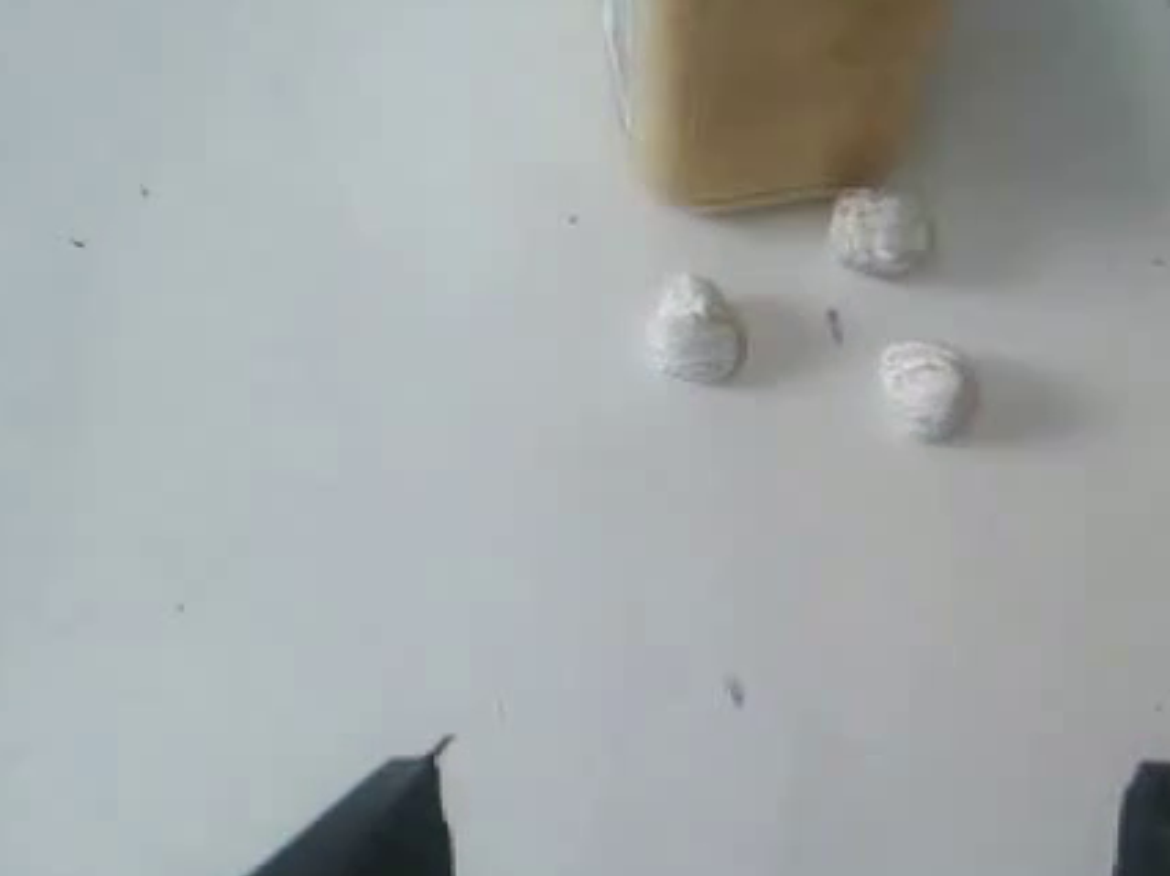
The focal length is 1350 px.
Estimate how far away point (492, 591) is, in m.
0.240
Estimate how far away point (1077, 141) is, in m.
0.287
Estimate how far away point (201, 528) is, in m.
0.238
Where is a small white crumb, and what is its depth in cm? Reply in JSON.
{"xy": [877, 234], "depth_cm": 25.9}
